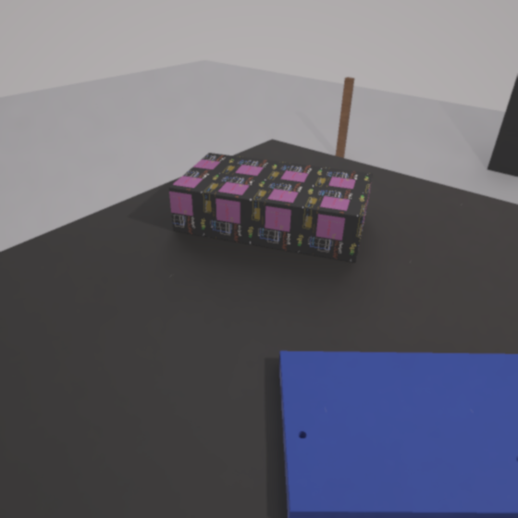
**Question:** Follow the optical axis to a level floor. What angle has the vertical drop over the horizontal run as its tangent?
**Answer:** Around 33°.

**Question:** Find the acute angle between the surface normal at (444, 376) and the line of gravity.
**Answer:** Around 0°.

